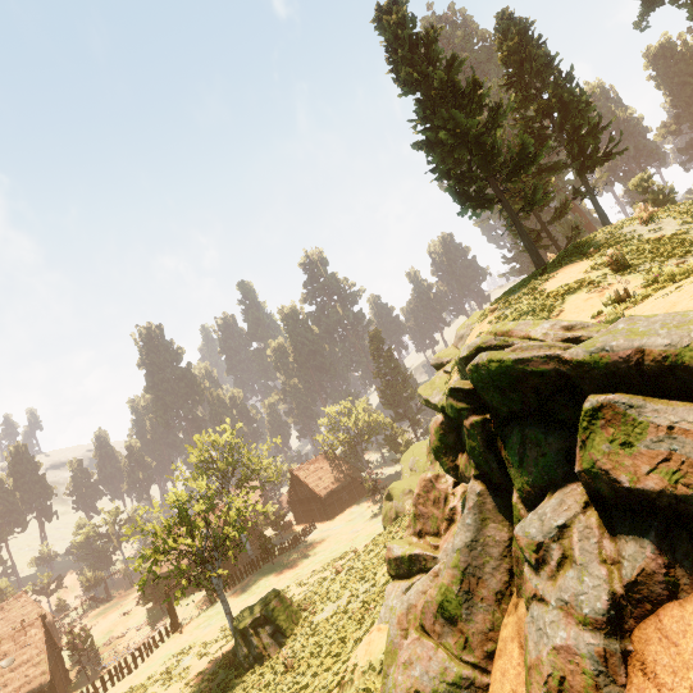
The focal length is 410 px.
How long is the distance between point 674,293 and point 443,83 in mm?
16202

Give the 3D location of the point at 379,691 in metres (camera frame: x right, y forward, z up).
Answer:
(0.76, 9.46, -8.07)

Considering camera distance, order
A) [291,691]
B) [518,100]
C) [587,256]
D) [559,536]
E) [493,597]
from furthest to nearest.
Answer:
[518,100] → [587,256] → [291,691] → [493,597] → [559,536]

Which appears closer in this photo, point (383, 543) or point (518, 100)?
point (383, 543)

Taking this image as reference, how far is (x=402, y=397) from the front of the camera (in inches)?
2928

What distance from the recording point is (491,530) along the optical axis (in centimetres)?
769

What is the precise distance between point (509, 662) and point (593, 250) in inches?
631

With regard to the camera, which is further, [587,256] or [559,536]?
[587,256]

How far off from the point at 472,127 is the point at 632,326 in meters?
17.6

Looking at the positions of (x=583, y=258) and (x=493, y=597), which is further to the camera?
(x=583, y=258)

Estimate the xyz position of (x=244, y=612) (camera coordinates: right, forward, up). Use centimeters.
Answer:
(-559, 2160, -1448)

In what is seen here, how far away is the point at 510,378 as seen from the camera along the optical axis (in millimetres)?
6232

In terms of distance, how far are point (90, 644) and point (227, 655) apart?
3216 centimetres

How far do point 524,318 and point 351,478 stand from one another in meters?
49.3

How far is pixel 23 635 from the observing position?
34926mm

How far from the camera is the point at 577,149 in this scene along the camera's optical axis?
82.0ft

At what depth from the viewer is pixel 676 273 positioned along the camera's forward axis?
35.9 ft

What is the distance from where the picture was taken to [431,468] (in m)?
18.5

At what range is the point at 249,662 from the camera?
65.9ft

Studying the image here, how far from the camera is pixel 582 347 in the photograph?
560cm

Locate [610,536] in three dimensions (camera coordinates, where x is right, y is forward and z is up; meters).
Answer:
(3.18, 5.10, -2.31)

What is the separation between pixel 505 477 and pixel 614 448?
3.09 meters

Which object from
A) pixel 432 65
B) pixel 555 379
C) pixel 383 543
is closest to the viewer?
pixel 555 379
